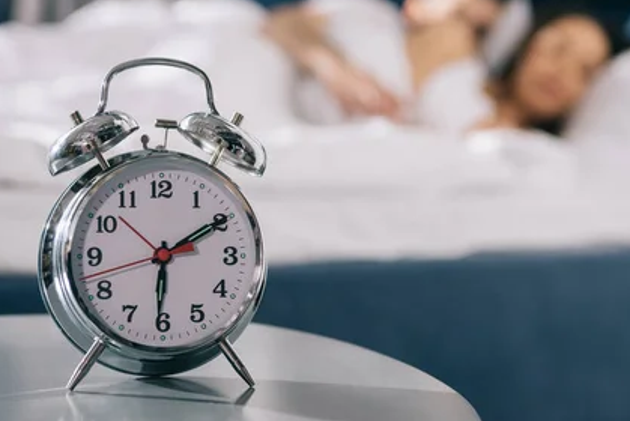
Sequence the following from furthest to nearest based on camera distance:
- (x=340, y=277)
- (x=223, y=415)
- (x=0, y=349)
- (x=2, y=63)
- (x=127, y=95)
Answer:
(x=2, y=63), (x=127, y=95), (x=340, y=277), (x=0, y=349), (x=223, y=415)

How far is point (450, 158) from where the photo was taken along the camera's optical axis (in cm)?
181

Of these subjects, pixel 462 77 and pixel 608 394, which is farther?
pixel 462 77

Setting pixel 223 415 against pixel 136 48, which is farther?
pixel 136 48

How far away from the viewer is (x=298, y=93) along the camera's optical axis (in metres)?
2.46

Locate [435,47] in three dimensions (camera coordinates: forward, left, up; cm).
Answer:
(243, -23, 32)

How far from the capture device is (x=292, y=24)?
251 centimetres

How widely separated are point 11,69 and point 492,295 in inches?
49.4

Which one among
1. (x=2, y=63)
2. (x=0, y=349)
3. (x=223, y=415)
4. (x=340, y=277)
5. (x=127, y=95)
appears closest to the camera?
(x=223, y=415)

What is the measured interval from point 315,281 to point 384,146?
266 mm

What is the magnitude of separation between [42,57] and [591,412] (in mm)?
1397

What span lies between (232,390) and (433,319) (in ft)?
2.72

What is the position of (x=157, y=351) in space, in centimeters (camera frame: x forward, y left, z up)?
(89, 11, -10)

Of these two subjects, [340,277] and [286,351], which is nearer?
[286,351]

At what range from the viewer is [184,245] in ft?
2.97

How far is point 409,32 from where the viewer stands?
2517 millimetres

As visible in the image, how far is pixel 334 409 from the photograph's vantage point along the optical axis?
33.8 inches

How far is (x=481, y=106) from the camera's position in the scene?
232 cm

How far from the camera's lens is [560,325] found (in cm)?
178

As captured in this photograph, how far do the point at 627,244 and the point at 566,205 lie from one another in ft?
0.38

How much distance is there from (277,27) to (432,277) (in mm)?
955

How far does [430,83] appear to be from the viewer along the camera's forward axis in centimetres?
239

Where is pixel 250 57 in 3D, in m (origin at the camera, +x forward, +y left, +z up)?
(2.42, 0.12, 0.29)
